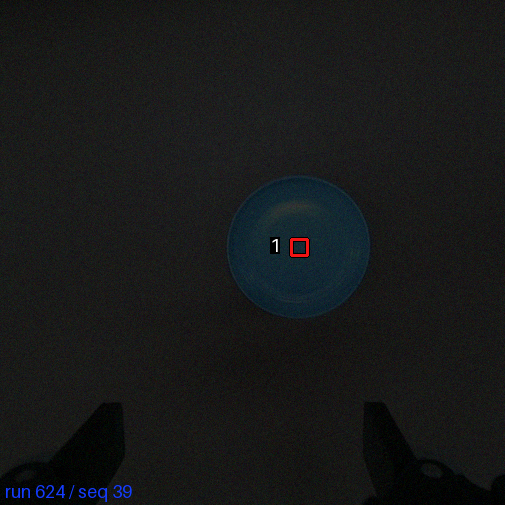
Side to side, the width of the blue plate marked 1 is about 8 inches.
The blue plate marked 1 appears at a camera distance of 23 inches.
